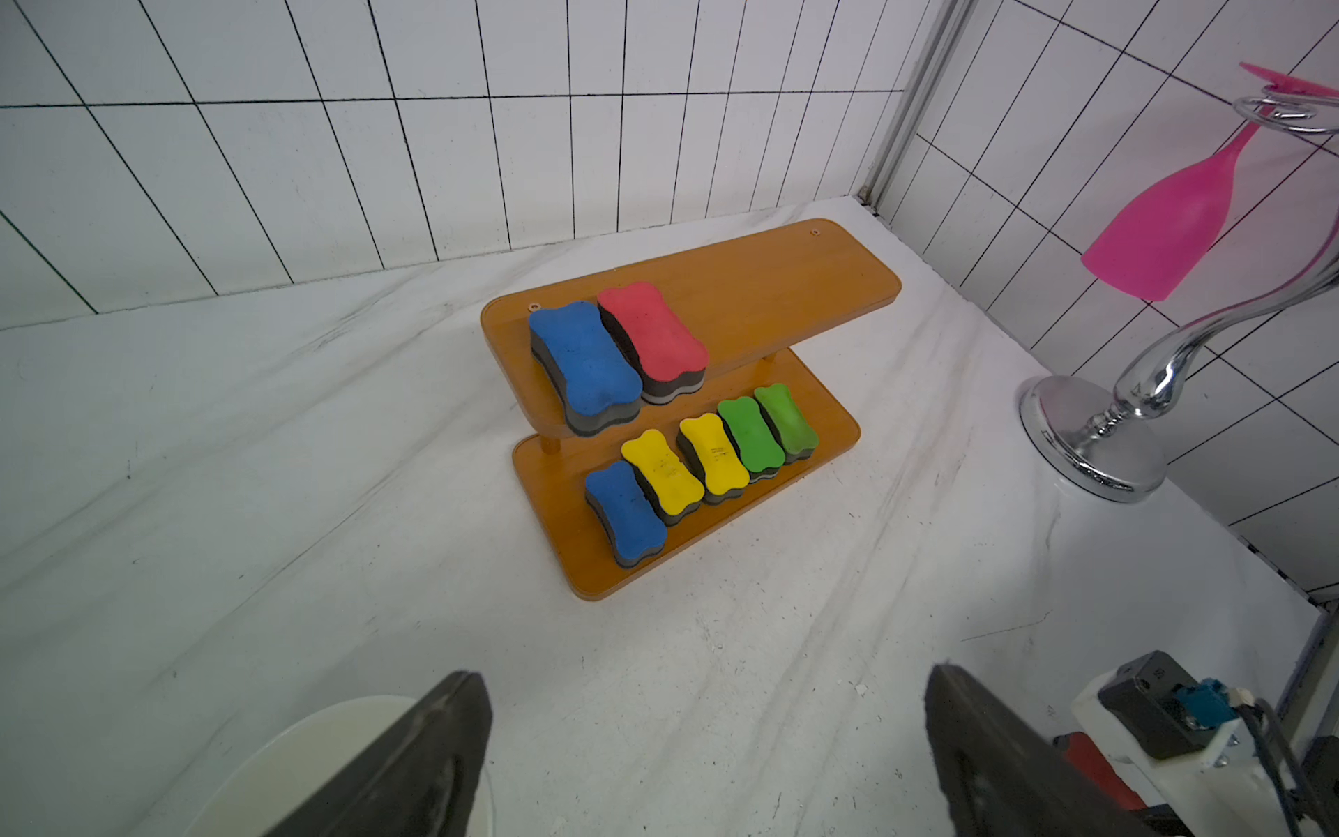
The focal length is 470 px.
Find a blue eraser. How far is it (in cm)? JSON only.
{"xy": [634, 530], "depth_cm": 32.6}
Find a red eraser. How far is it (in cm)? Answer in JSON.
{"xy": [653, 338], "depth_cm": 24.6}
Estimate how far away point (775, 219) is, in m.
0.68
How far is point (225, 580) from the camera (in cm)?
29.0
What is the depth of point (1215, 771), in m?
0.20
